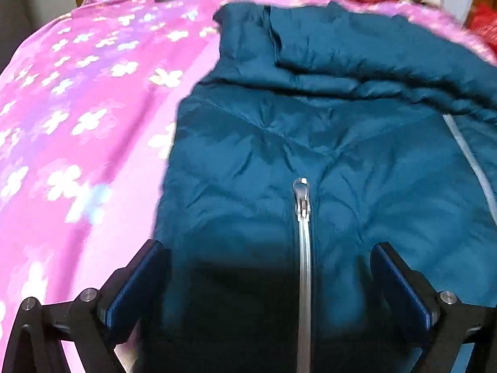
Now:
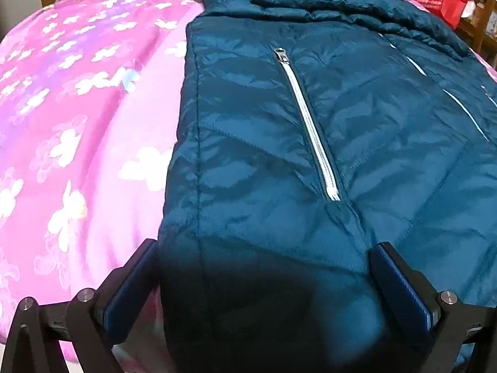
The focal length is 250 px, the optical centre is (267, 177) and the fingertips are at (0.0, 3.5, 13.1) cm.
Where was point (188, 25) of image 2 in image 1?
[182, 103]
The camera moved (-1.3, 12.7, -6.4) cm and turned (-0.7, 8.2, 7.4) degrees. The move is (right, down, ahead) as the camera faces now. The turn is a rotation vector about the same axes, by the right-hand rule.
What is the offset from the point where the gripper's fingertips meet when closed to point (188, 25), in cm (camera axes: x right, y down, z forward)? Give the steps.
Same point in image 1: (182, 103)
Lens distortion: too large to triangulate
Estimated depth ≈ 24.3 cm
Right of the camera ≈ -9.3 cm
Down from the camera ≈ -17.9 cm
From the fingertips = (right, down, depth) − fingertips = (-9.3, -17.9, 24.3) − (0.0, 3.5, 13.1) = (-9.3, -21.4, 11.2) cm
Would closing now pinch that exact spot? no
